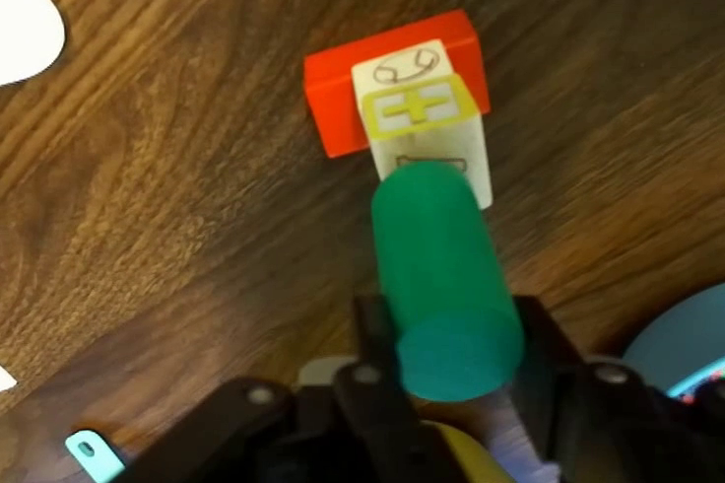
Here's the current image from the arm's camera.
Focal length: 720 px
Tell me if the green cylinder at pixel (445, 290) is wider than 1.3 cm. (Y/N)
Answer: Y
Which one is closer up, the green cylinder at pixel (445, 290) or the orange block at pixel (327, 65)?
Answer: The nearer one is the green cylinder.
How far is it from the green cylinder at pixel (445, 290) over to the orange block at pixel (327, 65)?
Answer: Just about 5.1 in.
